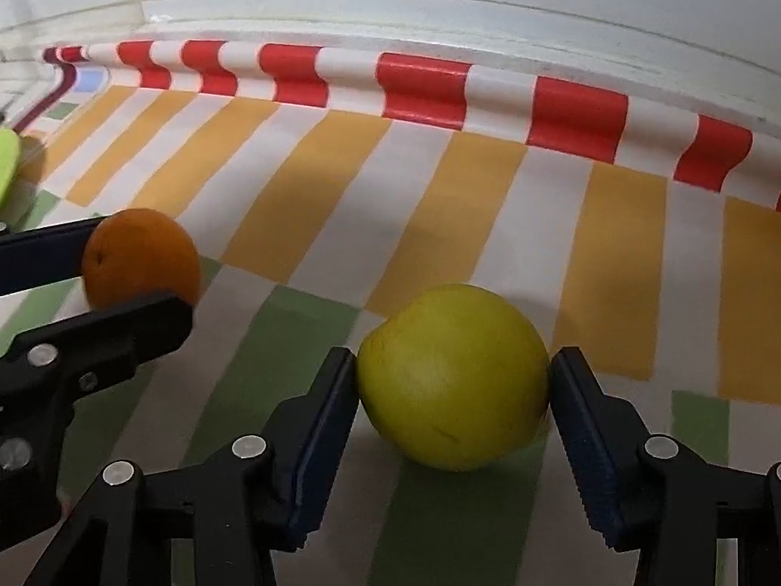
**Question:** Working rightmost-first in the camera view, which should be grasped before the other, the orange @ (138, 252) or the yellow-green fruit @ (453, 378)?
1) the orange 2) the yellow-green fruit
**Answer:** 2)

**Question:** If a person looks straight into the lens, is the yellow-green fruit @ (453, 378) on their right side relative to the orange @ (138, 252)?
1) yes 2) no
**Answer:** 2)

